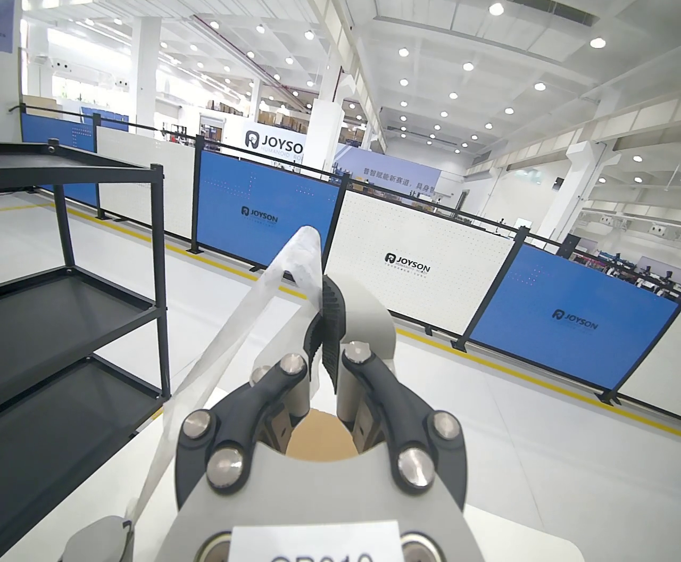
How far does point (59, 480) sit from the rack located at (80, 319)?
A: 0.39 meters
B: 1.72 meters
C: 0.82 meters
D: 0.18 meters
A: 0.39 meters
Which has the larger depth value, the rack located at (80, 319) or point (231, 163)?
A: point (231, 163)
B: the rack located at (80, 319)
A: point (231, 163)
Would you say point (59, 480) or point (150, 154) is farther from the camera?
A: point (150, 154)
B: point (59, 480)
A: point (150, 154)
